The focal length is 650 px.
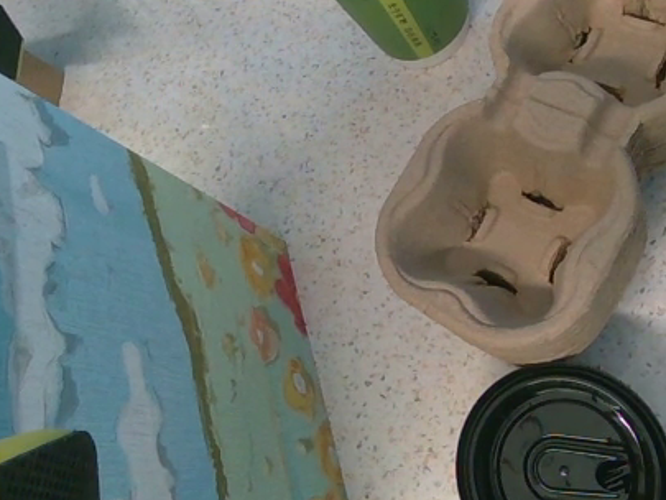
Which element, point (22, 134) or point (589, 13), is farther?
point (589, 13)

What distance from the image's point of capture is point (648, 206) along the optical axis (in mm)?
330

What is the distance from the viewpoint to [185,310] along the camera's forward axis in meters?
0.29

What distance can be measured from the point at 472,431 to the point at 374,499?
0.10m

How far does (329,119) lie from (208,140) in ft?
0.34

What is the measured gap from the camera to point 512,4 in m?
0.30

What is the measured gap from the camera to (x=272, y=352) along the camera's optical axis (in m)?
0.35

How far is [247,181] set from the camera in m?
0.47

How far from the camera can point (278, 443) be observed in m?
0.32

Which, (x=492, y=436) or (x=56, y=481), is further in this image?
(x=492, y=436)

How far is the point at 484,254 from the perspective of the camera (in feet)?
1.02

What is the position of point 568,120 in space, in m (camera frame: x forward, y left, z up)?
(0.268, -0.102, 0.056)

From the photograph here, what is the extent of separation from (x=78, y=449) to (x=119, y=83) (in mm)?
524

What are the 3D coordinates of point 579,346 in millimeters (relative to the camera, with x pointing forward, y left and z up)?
(269, -106, -41)

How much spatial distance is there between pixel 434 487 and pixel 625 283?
0.15m

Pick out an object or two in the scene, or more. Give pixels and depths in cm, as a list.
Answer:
- brown pulp cup carrier (525, 224): 30.6 cm
- bag (66, 316): 21.9 cm

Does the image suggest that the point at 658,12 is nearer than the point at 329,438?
Yes

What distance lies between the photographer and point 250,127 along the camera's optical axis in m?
0.48
